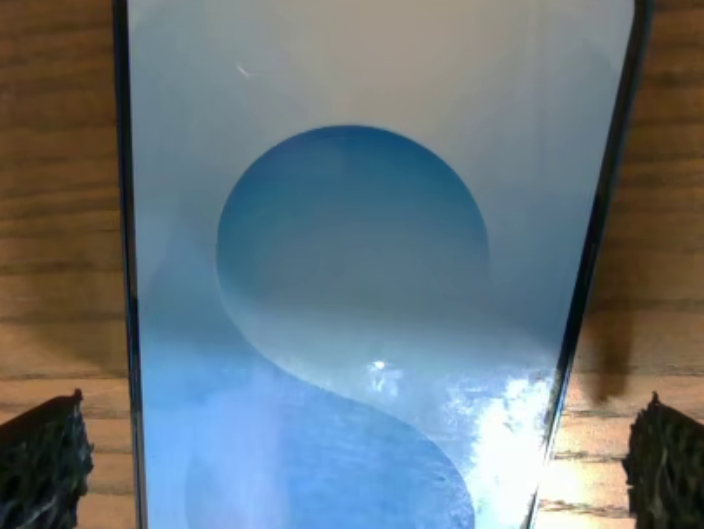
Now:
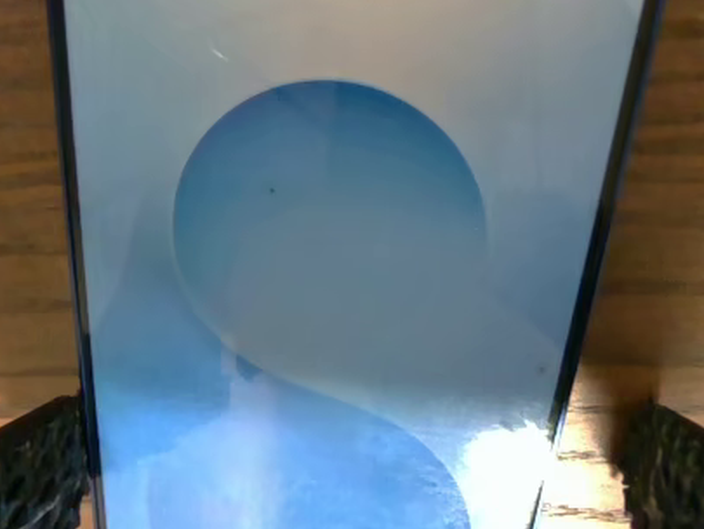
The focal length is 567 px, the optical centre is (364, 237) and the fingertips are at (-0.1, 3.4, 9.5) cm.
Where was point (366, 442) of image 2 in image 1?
[380, 439]
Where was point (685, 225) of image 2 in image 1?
[665, 249]
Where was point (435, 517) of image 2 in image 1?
[443, 509]
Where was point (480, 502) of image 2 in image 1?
[484, 496]
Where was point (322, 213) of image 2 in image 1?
[347, 238]
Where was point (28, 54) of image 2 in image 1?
[93, 97]
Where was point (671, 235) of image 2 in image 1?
[652, 258]
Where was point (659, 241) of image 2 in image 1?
[641, 263]
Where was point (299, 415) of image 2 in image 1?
[319, 413]
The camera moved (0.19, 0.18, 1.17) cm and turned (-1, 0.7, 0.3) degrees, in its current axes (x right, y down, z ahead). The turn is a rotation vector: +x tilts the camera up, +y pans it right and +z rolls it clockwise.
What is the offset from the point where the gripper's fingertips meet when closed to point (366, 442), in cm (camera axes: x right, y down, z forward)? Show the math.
Same point in image 1: (380, 439)
Lens distortion: small
Without the rotation = (380, 439) rotated by (1, -0.7, -0.3) degrees = (374, 428)
Parallax in y = 428 - 442 = -14 px
Pixels from centre = 428 - 237 = 191 px
Depth = (focal length · move down - pixels from centre · move ahead) / parallax = (567 · 0.18 - 191 · 1.17) / (-14) = (102.06 - 223.47) / (-14) = -121.41 / (-14) = 8.7 cm
Right of the camera = (x - centre x) · depth / focal length = (366 - 364) · 8.7 / 567 = 0.0 cm
Down from the camera = (y - centre y) · depth / focal length = (442 - 237) · 8.7 / 567 = 3.1 cm
Offset = (right, down, depth) - fingertips = (0.0, 3.1, 8.7) - (-0.1, 3.4, 9.5) = (0.1, -0.3, -0.8) cm
Between the fingers? yes
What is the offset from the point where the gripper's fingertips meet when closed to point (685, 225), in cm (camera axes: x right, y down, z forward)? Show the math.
Same point in image 1: (665, 249)
Lens distortion: small
Without the rotation = (665, 249) rotated by (1, -0.7, -0.3) degrees = (656, 238)
Parallax in x = 656 - 685 = -29 px
Pixels from centre = 656 - 364 = 292 px
Depth = (focal length · move right - pixels from centre · move ahead) / parallax = (567 · 0.19 - 292 · 1.17) / (-29) = (107.73 - 341.64) / (-29) = -233.91 / (-29) = 8.1 cm
Right of the camera = (x - centre x) · depth / focal length = (685 - 364) · 8.1 / 567 = 4.6 cm
Down from the camera = (y - centre y) · depth / focal length = (225 - 237) · 8.1 / 567 = -0.2 cm
Offset = (right, down, depth) - fingertips = (4.6, -0.2, 8.1) - (-0.1, 3.4, 9.5) = (4.7, -3.6, -1.4) cm
Between the fingers? no
